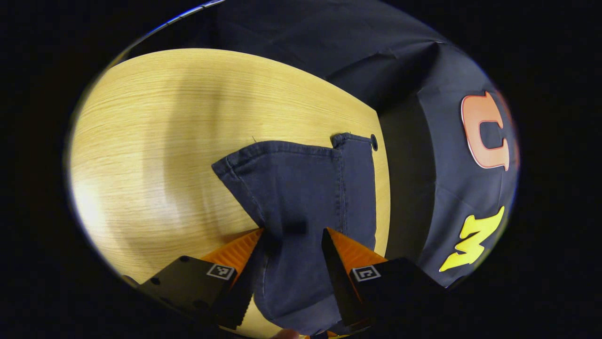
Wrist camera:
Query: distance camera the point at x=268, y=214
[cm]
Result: 15.0 cm
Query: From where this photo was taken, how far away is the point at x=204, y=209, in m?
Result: 0.111 m
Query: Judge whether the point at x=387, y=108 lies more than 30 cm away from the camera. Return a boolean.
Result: True
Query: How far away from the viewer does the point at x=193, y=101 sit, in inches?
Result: 4.1 in
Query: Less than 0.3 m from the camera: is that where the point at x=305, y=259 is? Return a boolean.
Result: True
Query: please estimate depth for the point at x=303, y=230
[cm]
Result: 17.8 cm
